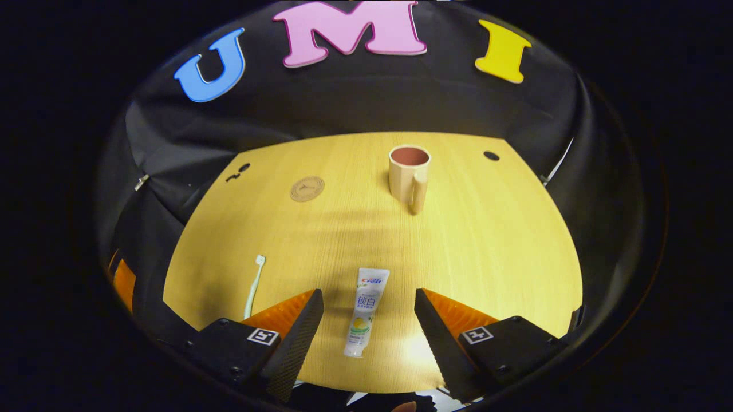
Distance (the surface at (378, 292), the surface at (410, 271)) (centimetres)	7
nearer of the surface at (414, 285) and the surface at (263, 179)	surface at (414, 285)
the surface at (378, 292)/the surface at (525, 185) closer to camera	surface at (378, 292)
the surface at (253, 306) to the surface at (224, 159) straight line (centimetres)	75
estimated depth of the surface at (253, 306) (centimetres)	25
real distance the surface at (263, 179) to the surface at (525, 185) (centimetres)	79
